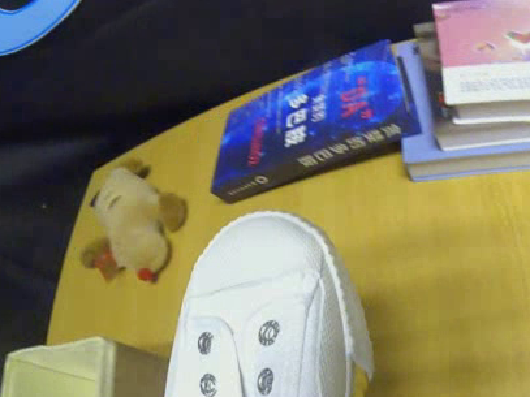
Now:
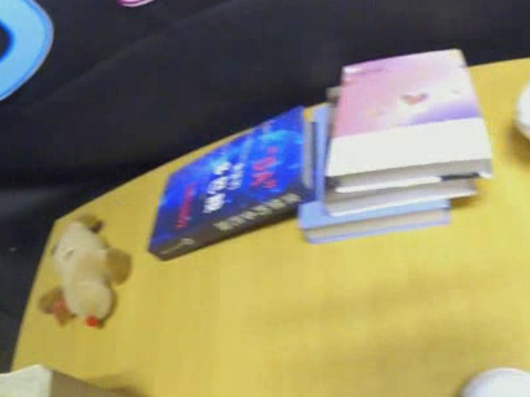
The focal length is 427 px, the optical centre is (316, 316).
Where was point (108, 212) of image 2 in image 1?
[156, 157]
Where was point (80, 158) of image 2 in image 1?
[121, 102]
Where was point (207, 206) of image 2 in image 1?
[286, 140]
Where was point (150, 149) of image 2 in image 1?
[202, 89]
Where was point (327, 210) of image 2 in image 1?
[438, 143]
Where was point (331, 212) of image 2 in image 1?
[442, 146]
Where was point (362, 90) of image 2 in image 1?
[460, 25]
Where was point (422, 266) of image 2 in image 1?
out of view
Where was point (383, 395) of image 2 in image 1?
[517, 353]
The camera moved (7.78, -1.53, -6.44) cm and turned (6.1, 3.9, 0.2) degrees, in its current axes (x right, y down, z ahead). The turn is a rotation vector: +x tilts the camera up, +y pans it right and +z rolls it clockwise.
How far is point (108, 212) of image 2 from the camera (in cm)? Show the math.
Match in image 1: (156, 157)
Lens distortion: too large to triangulate
Depth ≈ 77.4 cm
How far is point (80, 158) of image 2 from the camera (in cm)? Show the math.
Match in image 1: (121, 102)
Lens distortion: too large to triangulate
Depth ≈ 76.2 cm
